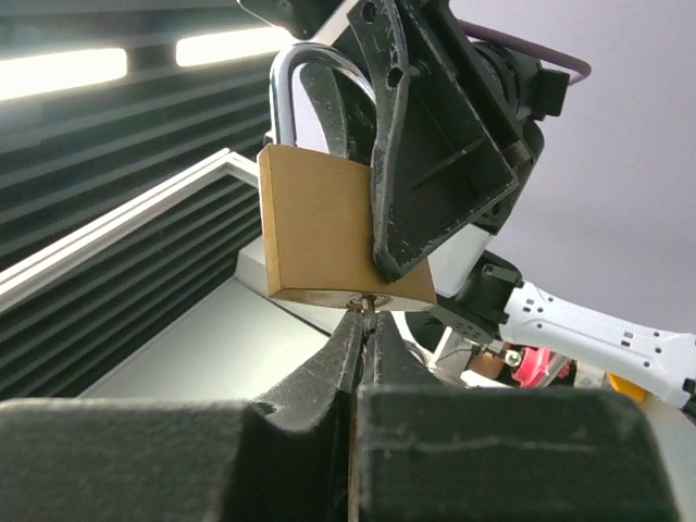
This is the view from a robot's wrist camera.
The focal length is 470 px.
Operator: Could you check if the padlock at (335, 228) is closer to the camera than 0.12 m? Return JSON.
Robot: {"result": false}
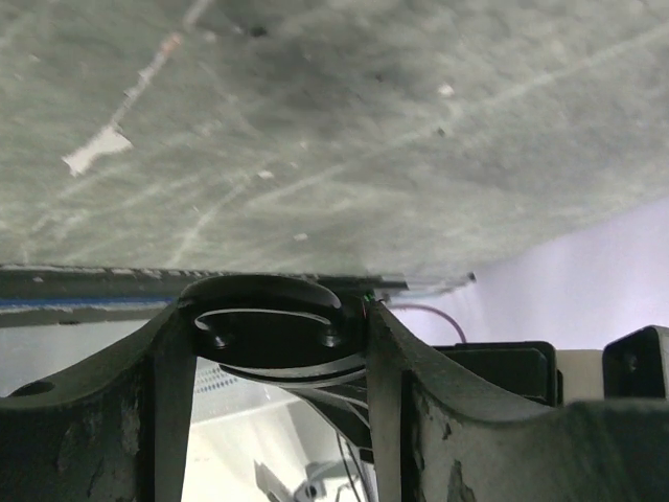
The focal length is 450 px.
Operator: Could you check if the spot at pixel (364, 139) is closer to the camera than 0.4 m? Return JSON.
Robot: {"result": true}
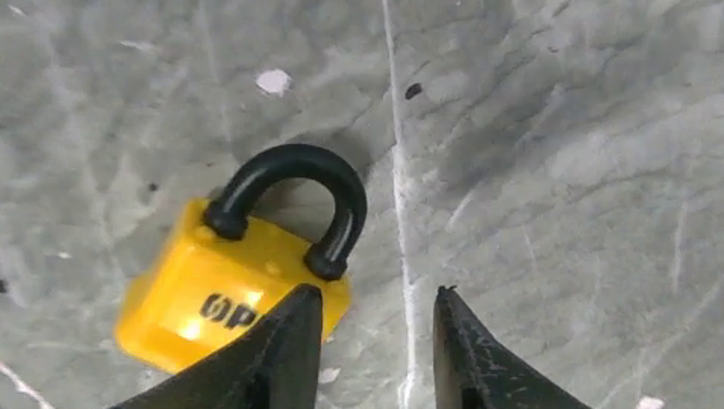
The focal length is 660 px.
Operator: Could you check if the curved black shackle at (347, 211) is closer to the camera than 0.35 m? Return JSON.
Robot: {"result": true}
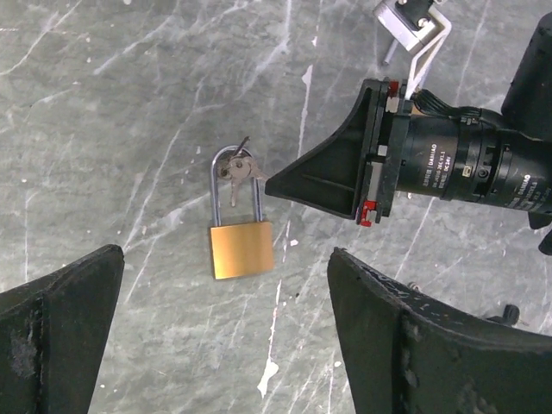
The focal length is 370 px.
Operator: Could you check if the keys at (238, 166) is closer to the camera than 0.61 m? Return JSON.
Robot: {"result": true}
